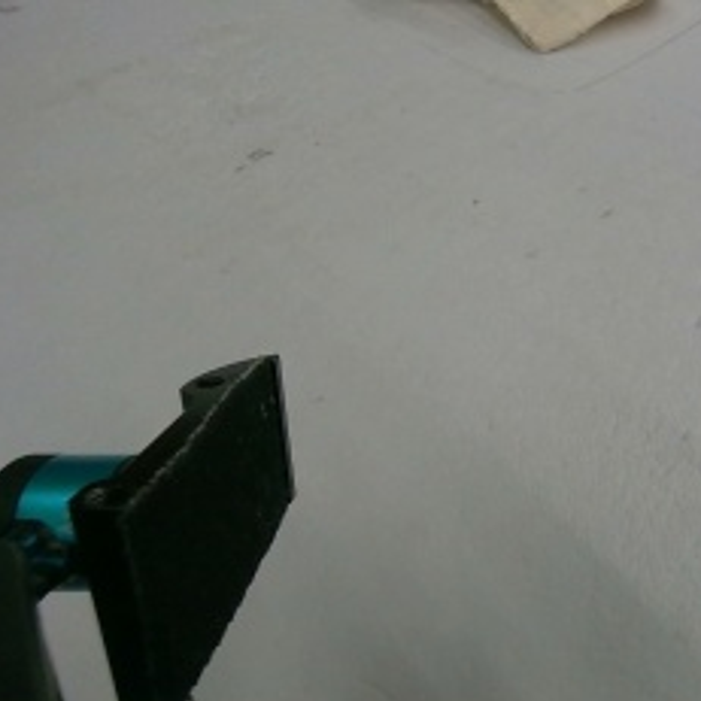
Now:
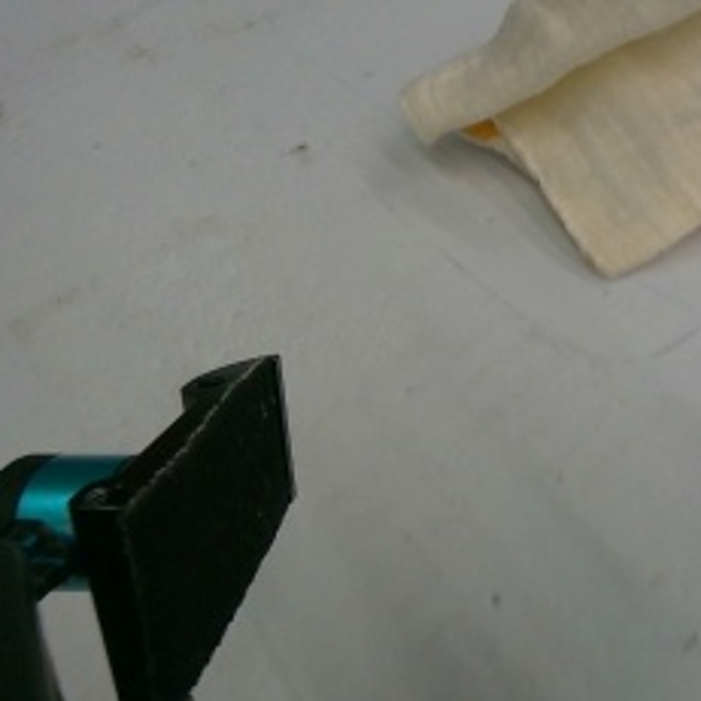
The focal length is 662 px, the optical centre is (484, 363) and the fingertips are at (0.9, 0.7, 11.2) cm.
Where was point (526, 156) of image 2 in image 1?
out of view
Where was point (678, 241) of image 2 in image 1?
[592, 26]
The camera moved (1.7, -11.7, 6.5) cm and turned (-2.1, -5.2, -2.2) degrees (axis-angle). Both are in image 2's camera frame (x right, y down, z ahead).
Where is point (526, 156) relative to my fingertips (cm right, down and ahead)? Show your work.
Same point in image 1: out of view, so can't triangulate
Depth ≈ 22.9 cm
Right of the camera = (x - centre x) · depth / focal length = (526 - 484) · 22.9 / 662 = 1.5 cm
Down from the camera = (y - centre y) · depth / focal length = (156 - 363) · 22.9 / 662 = -7.2 cm
Offset = (right, down, depth) - fingertips = (1.5, -7.2, 22.9) - (0.9, 0.7, 11.2) = (0.6, -7.9, 11.7) cm
Between the fingers? no
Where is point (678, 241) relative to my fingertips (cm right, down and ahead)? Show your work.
Same point in image 1: (592, 26)
Lens distortion: small
Corrected for the turn = (592, 26) rotated by (2.1, 5.2, 2.2) degrees = (672, -7)
Disparity in y = -7 - 241 = -248 px
Pixels from centre = -7 - 363 = -370 px
Depth = (focal length · move down - pixels from centre · move ahead) / disparity = (662 · (-11.7) - (-370) · 6.5) / (-248) = (-7745.4 - (-2405)) / (-248) = -5340.4 / (-248) = 21.5 cm
Right of the camera = (x - centre x) · depth / focal length = (678 - 484) · 21.5 / 662 = 6.3 cm
Down from the camera = (y - centre y) · depth / focal length = (241 - 363) · 21.5 / 662 = -4.0 cm
Offset = (right, down, depth) - fingertips = (6.3, -4.0, 21.5) - (0.9, 0.7, 11.2) = (5.4, -4.7, 10.3) cm
Between the fingers? no
